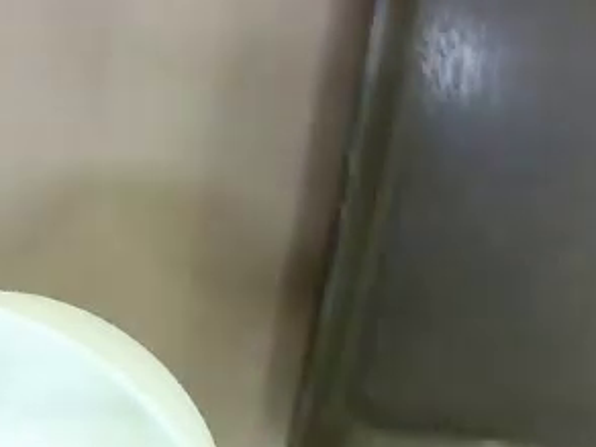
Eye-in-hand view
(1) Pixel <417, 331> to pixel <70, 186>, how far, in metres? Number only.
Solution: 0.126
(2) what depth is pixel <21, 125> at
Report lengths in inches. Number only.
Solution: 8.6
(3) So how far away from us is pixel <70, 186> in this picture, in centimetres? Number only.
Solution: 22.6
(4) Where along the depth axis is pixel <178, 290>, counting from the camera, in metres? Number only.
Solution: 0.241
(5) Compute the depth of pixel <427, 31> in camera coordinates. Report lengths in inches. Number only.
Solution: 8.6
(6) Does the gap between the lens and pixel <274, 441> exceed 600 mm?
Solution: no
